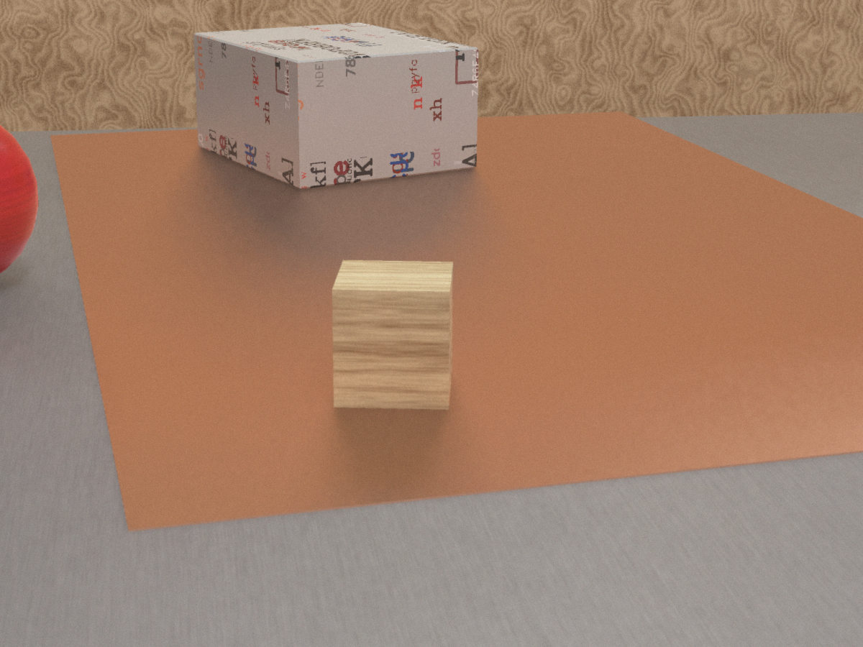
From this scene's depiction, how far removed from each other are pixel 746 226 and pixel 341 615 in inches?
13.64

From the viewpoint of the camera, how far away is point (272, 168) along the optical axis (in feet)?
2.224

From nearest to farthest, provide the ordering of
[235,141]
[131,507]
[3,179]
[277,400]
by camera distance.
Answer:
[131,507] < [277,400] < [3,179] < [235,141]

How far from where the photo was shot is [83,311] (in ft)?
1.607

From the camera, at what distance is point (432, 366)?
0.403 metres

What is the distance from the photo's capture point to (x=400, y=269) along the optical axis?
0.416m

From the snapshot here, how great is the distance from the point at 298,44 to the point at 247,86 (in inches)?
1.21

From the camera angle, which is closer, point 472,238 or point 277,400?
point 277,400

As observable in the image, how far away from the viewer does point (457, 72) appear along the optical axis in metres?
0.685

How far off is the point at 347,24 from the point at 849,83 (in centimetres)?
41.4

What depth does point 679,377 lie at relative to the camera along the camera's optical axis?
1.419 feet

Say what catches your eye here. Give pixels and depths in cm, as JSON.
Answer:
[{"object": "box", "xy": [336, 102], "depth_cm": 65.6}]

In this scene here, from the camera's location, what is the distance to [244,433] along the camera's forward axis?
39.0 centimetres

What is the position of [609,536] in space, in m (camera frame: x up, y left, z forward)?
(-0.047, -0.039, 0.335)

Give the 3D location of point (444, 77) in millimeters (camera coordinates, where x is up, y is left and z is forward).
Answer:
(111, -6, 682)

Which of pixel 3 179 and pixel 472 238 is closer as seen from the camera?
pixel 3 179

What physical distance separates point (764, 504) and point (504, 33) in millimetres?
663

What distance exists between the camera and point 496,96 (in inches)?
38.81
